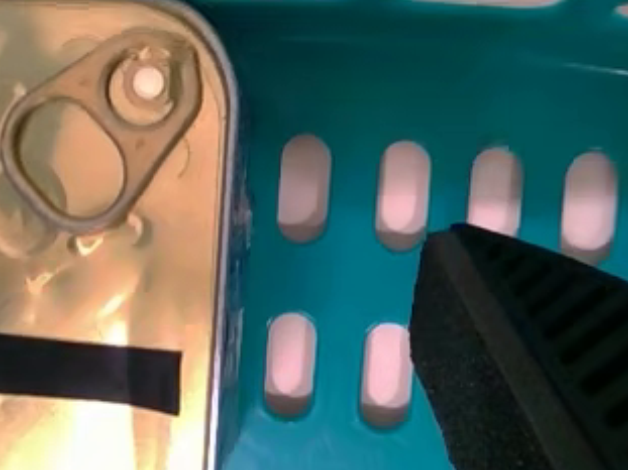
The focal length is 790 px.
Prompt: Quick one: depth of the gold tin located at (55, 297)? Measure in centimetres.
Response: Approximately 11.9 cm.

Prompt: Which is closest to the camera between the surface at (164, 349) and the surface at (297, 396)?
Response: Pretty sure it's the surface at (164, 349).

Prompt: As seen in the photo, which lies farther from the camera: the surface at (532, 13) or the surface at (370, 77)?
Response: That's the surface at (370, 77).

Prompt: In the actual world, the surface at (408, 287) is how far from the gold tin located at (55, 297)? Measure in centimetres.
Response: I get 7.6 cm.

